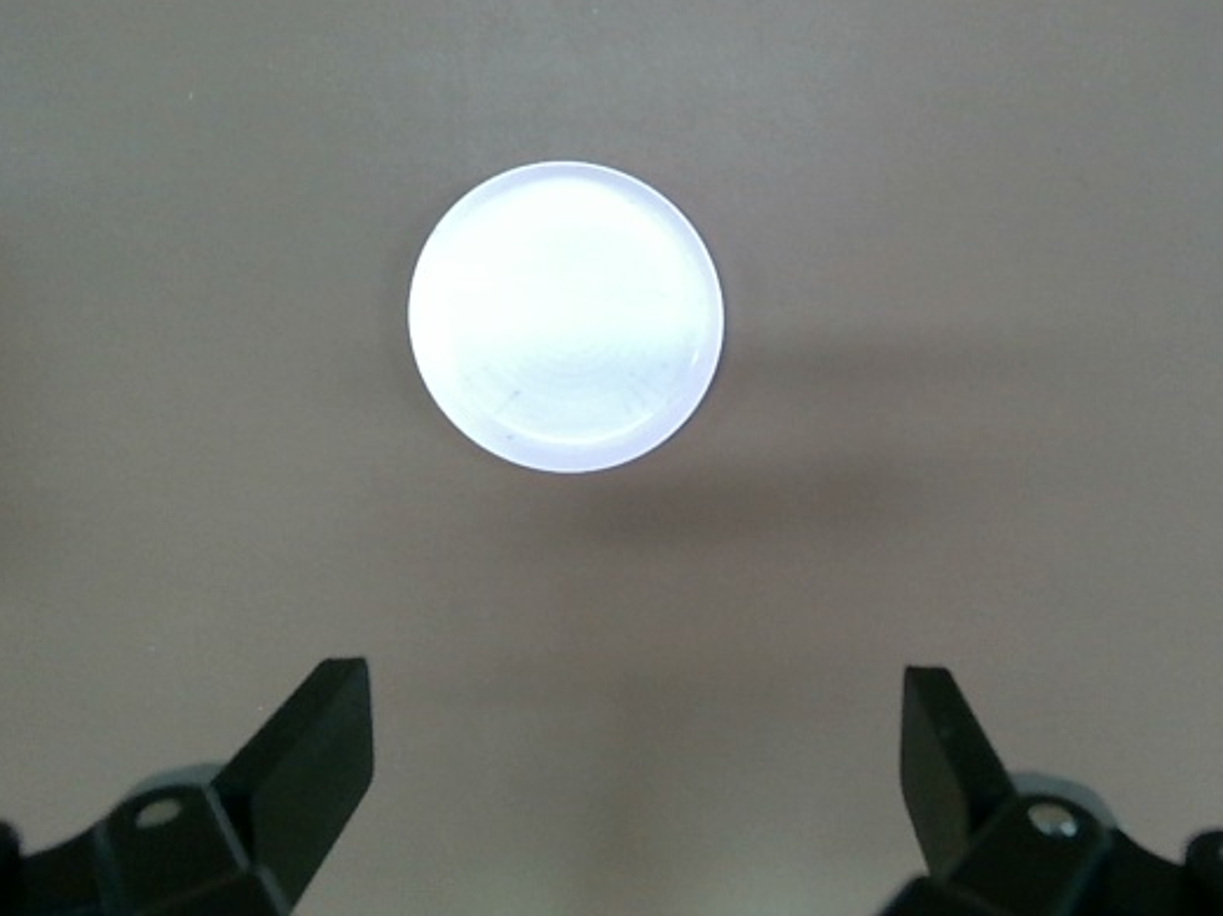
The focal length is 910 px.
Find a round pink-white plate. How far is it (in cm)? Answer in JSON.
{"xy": [568, 319], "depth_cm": 55.1}
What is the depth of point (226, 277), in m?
0.542
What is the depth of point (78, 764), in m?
0.586
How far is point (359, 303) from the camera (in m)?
0.547
